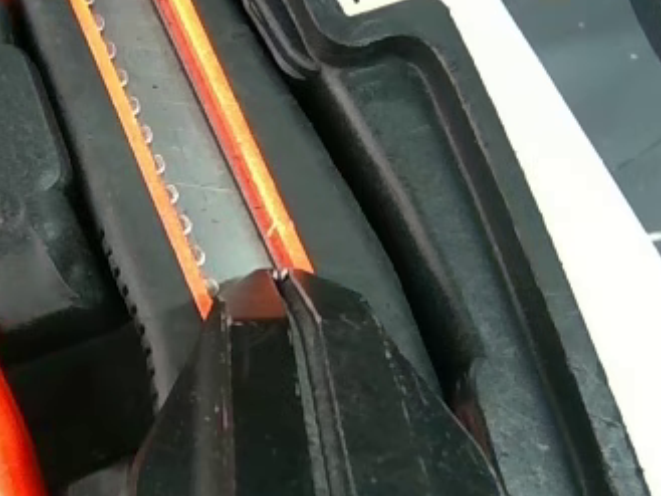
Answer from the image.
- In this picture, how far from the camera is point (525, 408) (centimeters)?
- About 9.8 cm from the camera.
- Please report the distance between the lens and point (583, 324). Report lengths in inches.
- Maybe 3.9 in.
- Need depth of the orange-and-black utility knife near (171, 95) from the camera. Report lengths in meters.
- 0.109 m from the camera.
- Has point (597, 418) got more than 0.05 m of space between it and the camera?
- Yep
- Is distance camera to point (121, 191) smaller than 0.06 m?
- Nope
